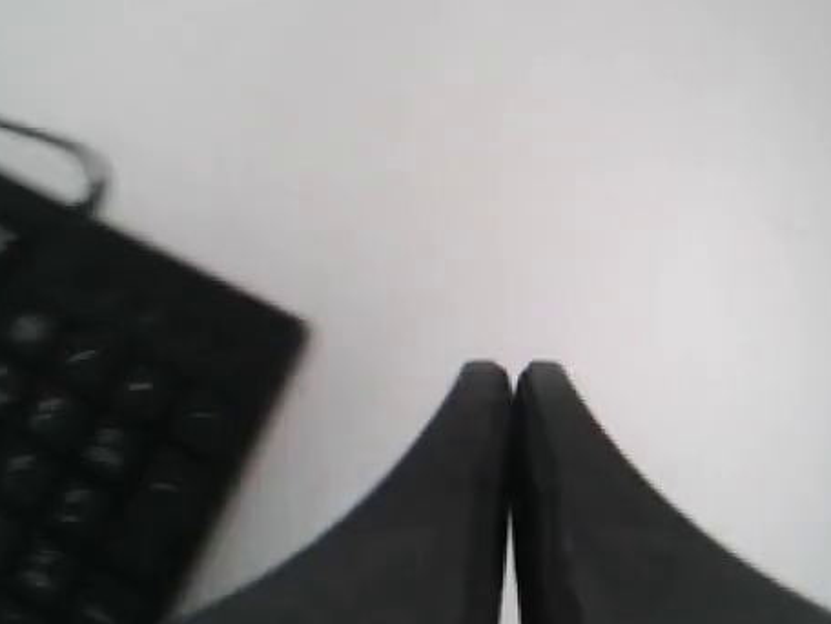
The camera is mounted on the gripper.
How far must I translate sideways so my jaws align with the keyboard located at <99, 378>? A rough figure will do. left: 5 in
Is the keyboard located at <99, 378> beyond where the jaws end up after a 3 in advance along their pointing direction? yes
